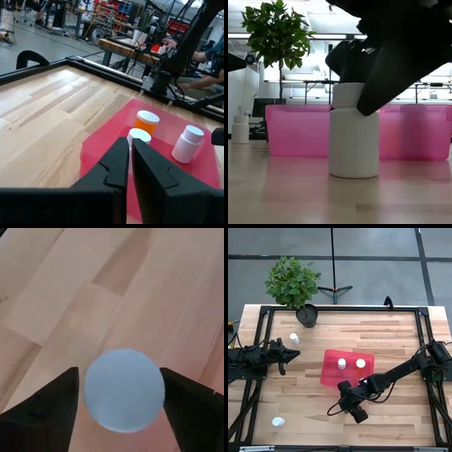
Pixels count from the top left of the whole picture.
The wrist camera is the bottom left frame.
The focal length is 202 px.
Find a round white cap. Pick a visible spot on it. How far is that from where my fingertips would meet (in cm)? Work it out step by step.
Where the fingertips would meet: at (122, 375), depth ≈ 10.9 cm
Round white cap: at (124, 388), depth ≈ 8.7 cm
Forward = object depth − fingertip depth = 8.7 − 10.9 = -2.2 cm
Right of the fingertips ≈ -0.1 cm
Down from the fingertips ≈ 0.2 cm
Distance = √(forward² + right² + down²) = √((-2.2)² + (-0.1)² + 0.2²) = 2.2 cm
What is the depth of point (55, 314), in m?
0.169
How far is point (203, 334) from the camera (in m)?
0.164
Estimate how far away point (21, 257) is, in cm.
18.4
